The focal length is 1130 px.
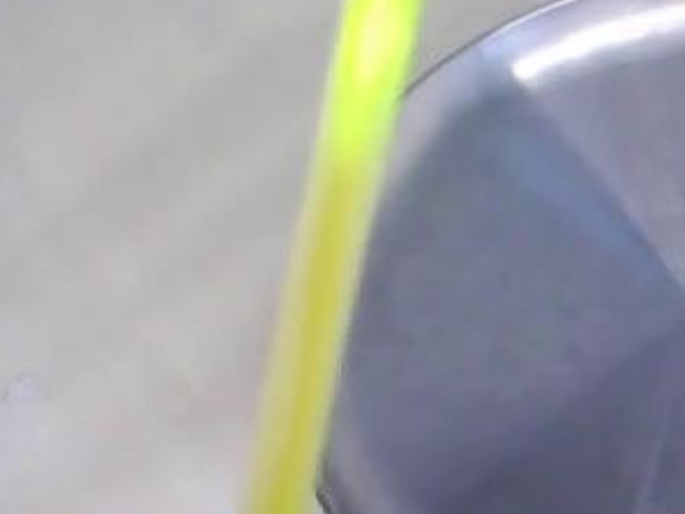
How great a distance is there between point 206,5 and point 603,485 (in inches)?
11.05

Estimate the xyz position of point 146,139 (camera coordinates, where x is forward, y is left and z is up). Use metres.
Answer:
(0.477, 0.083, 0.050)

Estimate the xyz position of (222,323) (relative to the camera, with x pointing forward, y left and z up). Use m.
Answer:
(0.416, 0.044, -0.025)

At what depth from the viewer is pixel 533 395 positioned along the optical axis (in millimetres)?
366

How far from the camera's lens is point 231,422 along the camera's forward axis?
1.290 feet

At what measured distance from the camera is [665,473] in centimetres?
34.3

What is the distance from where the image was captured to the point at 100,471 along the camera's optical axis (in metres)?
0.397

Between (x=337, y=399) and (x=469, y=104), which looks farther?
(x=469, y=104)

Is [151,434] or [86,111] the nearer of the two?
[151,434]

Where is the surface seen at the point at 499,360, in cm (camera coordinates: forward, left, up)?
(37.6, -5.1, -3.4)

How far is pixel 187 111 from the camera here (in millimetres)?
479

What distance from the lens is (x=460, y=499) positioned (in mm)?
353

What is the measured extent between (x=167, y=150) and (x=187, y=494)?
155mm

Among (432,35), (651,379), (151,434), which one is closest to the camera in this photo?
(651,379)

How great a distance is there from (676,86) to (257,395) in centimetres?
18.1

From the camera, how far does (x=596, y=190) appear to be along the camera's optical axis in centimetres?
40.0

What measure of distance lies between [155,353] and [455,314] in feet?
0.369

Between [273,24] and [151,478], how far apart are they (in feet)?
0.681

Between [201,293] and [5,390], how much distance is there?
0.085m

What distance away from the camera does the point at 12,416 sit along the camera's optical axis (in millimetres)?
420

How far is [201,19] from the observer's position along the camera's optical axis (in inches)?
19.93

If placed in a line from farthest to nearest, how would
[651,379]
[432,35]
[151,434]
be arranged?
[432,35], [151,434], [651,379]
